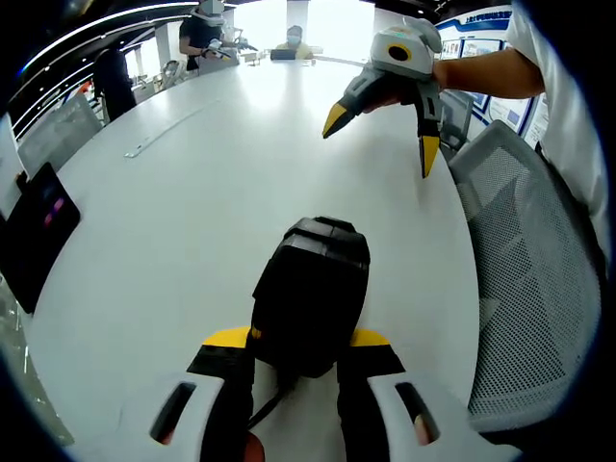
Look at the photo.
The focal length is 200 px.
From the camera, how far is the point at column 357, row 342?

9.1 centimetres

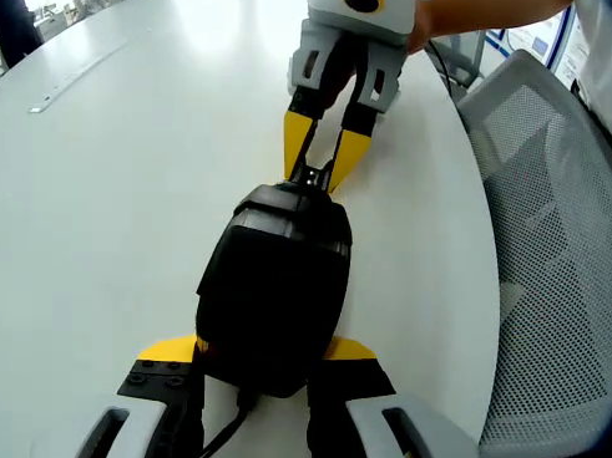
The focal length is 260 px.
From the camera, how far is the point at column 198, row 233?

17.3 centimetres

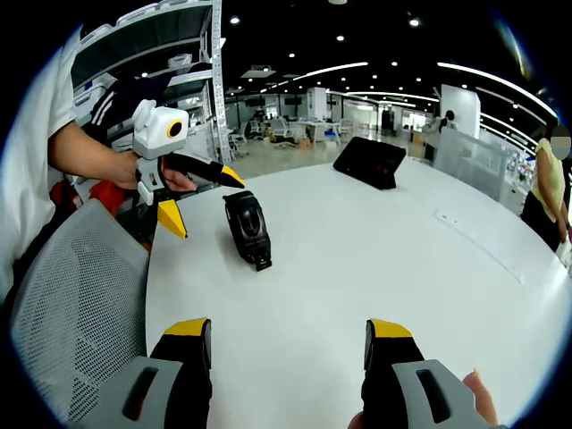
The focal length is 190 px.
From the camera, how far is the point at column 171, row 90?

65.9 centimetres

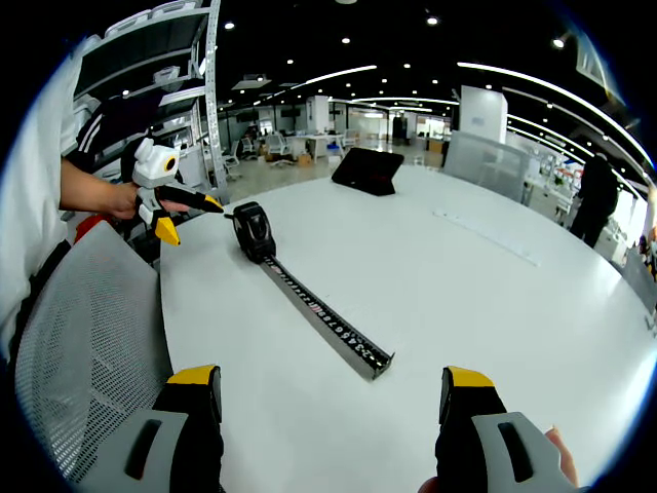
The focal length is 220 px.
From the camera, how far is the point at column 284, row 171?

370.5 centimetres

